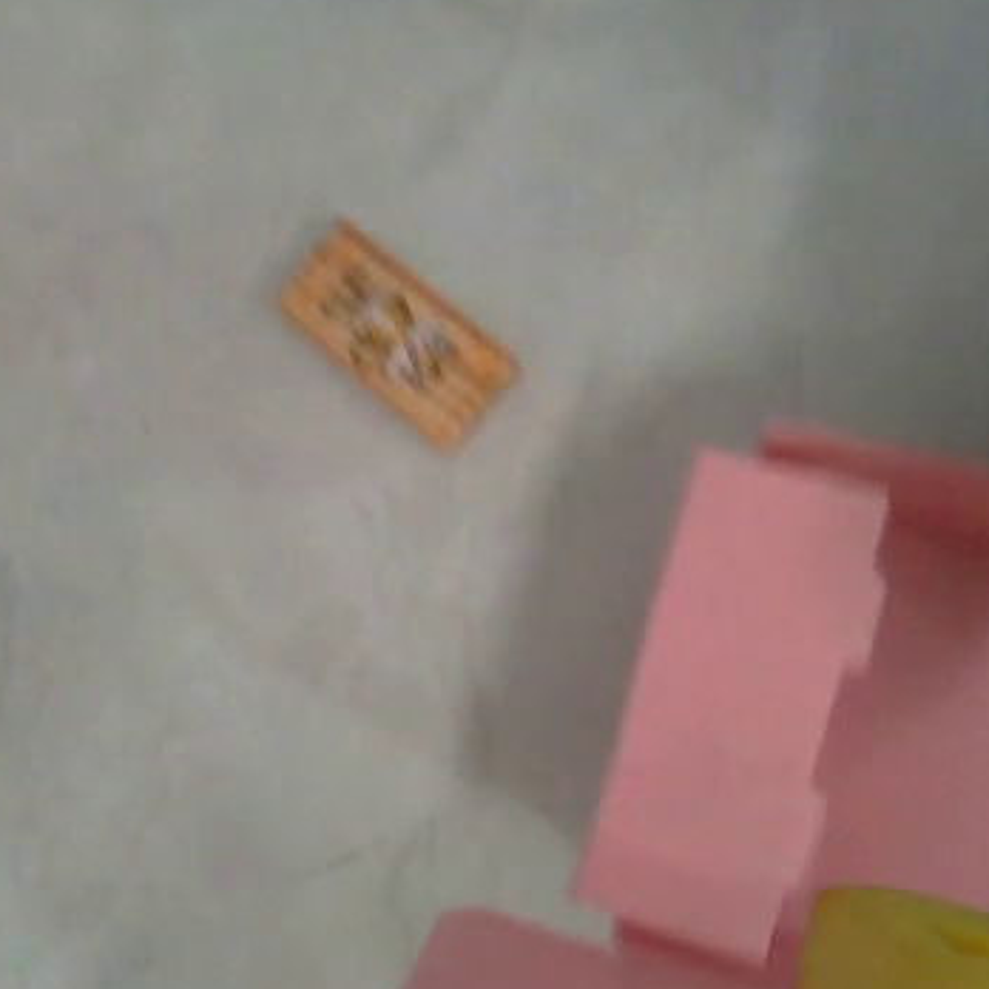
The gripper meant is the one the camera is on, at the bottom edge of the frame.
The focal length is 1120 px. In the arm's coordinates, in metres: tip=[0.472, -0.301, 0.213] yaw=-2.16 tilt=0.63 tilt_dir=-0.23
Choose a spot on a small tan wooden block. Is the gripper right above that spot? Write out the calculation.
Small tan wooden block: pixel (407, 342)
Spot straight below the gripper: (553, 769)
Error right in the image ≈ -0.031 m
Error up in the image ≈ 0.106 m
Image right, in the arm's axes = (cos(yaw), sin(yaw)) = (cos(-2.16), sin(-2.16)) = (-0.556, -0.831)
Image up, in the arm's axes = (-sin(yaw), cos(yaw)) = (0.831, -0.556)
Move = error right * image right + error up * image up = -0.031 * (-0.556, -0.831) + 0.106 * (0.831, -0.556) = (0.105, -0.033) m
Goal = tip + move = (0.472, -0.301) + (0.105, -0.033) = (0.577, -0.334) m
Length of the move = sqrt(0.105^2 + (-0.033)^2) = 0.110 m
Lined up (within 0.02 m)? 0.110 >= 0.02, so no
